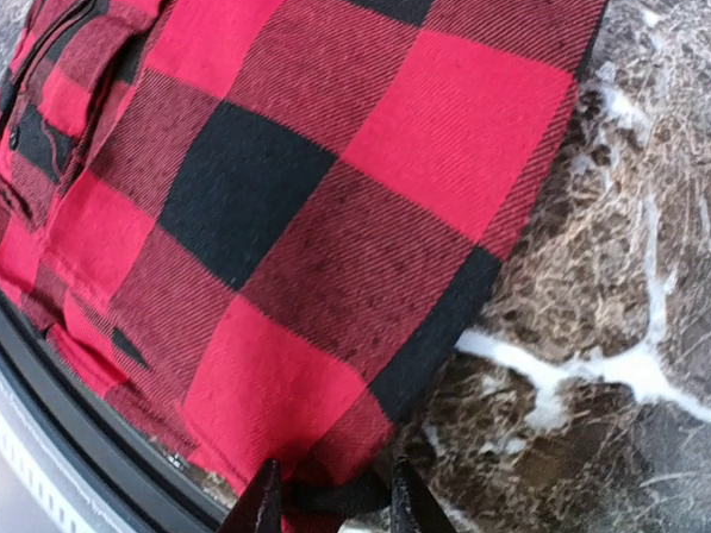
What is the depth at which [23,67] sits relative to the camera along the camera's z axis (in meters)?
0.125

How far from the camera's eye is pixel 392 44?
0.280 feet

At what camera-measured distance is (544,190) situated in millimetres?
90

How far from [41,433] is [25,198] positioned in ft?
0.399

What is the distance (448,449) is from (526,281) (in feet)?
0.158

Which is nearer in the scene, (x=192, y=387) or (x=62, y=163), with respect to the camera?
(x=192, y=387)

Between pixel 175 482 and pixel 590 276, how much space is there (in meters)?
0.153

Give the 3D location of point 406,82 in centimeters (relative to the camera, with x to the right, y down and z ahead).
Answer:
(1.2, -4.1, 8.4)

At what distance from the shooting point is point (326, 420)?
8.9 centimetres

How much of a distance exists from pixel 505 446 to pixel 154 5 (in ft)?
0.567

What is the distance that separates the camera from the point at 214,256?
9.6cm

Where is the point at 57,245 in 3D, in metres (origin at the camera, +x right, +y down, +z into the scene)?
(-0.099, -0.007, 0.110)

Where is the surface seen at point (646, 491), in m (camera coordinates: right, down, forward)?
(0.083, 0.063, 0.083)

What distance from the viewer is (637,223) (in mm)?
83

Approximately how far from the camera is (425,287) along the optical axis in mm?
82

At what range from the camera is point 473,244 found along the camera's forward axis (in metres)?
0.079

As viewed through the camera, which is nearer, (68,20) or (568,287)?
(568,287)

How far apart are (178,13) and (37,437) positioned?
0.212 meters

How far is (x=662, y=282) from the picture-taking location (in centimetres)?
8.2

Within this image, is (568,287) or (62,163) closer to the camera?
(568,287)

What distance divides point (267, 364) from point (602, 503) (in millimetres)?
100
